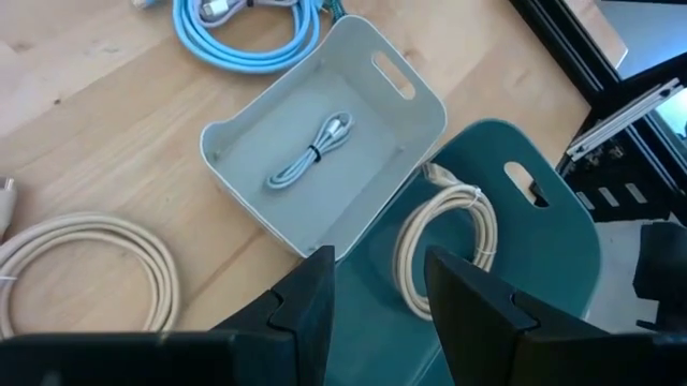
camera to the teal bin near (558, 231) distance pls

34.2 centimeters

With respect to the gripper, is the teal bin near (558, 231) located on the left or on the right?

Right

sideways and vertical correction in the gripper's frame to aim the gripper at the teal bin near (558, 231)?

Right: 19.9 centimeters and down: 9.3 centimeters

